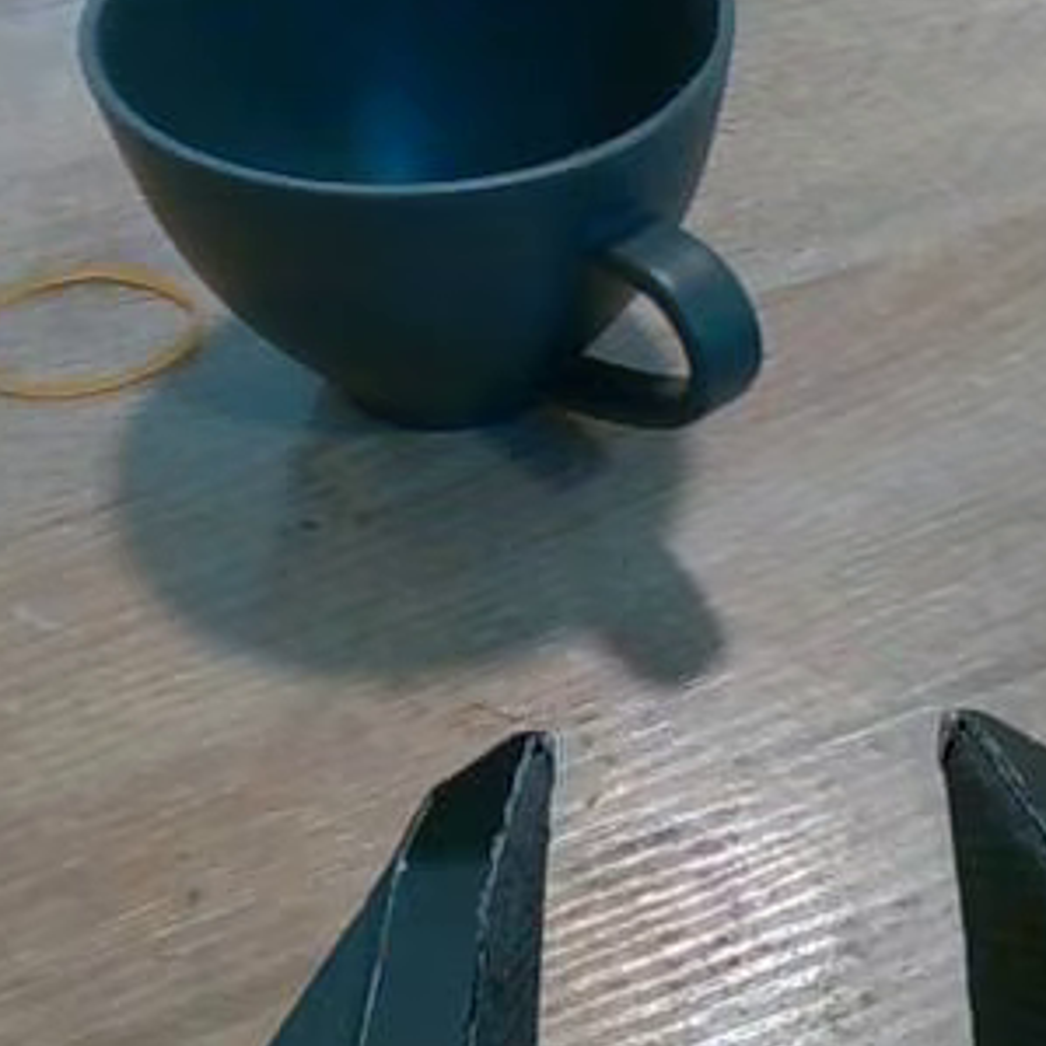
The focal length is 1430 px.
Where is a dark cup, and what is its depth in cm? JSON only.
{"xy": [411, 99], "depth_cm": 25.3}
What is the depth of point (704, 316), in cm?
18.9
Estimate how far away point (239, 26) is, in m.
0.234
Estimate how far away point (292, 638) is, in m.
0.214
